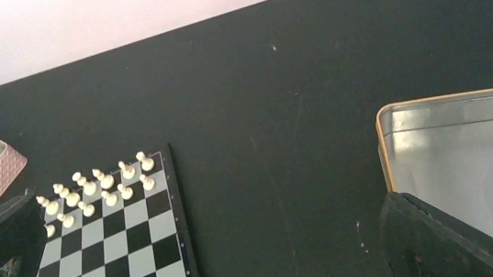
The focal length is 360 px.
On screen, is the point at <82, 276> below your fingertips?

Yes.

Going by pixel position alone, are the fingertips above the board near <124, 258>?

Yes.

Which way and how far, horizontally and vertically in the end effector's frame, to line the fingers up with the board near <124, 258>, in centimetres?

Move 9.6 cm left and 28.8 cm down.

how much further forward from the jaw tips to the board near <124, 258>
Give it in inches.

That'd be 8.5 in.

